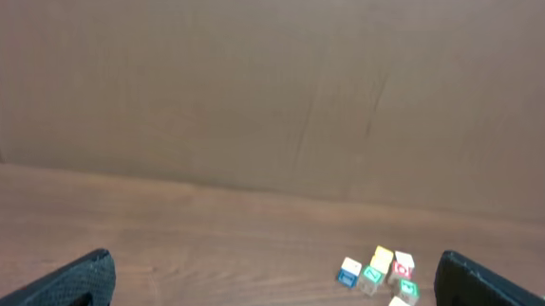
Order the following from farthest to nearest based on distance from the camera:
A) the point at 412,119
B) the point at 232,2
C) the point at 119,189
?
1. the point at 412,119
2. the point at 119,189
3. the point at 232,2

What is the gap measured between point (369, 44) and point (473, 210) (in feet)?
1.795

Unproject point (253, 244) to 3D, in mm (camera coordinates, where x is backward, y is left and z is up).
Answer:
(-566, 36, -170)

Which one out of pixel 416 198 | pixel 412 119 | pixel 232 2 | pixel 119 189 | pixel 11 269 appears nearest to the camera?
pixel 11 269

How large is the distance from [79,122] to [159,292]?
415 millimetres

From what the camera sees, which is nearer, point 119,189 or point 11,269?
point 11,269

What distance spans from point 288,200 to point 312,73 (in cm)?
29.2

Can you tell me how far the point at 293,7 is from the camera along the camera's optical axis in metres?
0.569

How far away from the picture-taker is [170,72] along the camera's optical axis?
0.609m

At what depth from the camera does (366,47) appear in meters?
0.610

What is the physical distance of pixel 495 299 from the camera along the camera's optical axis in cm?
6.9

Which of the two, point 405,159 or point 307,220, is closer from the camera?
point 307,220

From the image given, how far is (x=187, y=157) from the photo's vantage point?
0.691 meters

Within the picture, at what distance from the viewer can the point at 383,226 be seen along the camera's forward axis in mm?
693

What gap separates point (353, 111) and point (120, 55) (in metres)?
0.484

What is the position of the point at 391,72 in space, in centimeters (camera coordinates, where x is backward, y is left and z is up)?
(-63.5, -24.5, 16.6)

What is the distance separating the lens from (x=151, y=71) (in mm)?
607

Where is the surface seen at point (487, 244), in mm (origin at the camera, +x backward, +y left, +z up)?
(-697, -492, -211)

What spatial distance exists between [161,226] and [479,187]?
0.768 m

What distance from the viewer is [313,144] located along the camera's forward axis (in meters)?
0.695

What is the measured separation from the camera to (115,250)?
0.496 meters

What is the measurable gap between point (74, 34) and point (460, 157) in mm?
871

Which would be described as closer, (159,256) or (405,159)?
(159,256)
